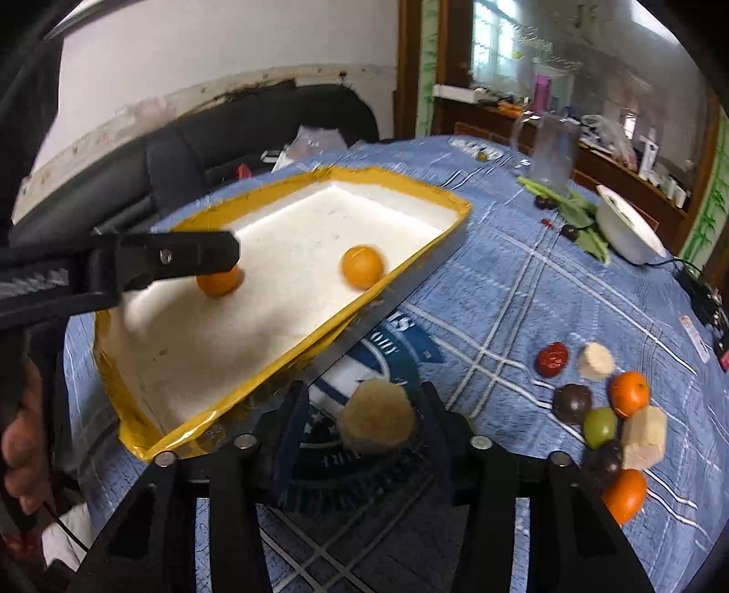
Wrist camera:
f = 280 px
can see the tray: yes
